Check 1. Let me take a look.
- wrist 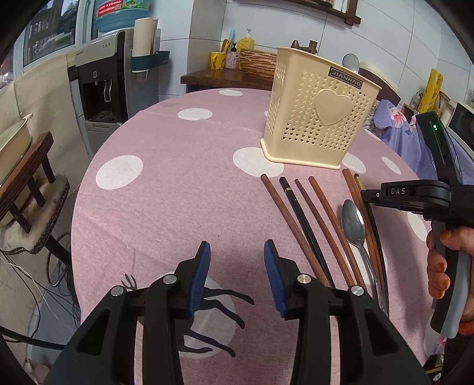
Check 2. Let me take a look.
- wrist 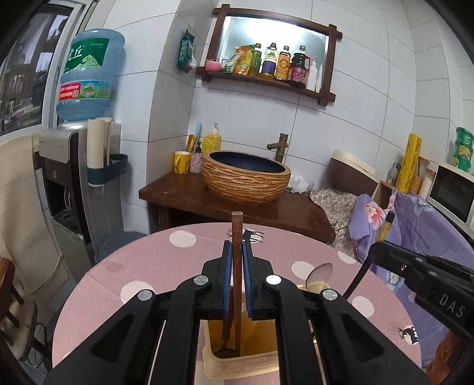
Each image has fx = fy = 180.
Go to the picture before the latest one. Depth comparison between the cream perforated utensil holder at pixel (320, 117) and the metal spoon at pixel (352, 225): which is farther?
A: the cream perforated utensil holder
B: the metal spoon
A
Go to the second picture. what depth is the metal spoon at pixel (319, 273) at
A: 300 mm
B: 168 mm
B
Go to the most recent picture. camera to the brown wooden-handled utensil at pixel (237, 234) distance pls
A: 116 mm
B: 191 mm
A
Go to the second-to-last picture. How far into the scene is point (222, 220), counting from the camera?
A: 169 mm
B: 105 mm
A
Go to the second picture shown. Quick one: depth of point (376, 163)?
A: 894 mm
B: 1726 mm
A
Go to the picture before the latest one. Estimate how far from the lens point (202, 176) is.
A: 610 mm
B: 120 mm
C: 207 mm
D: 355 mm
C
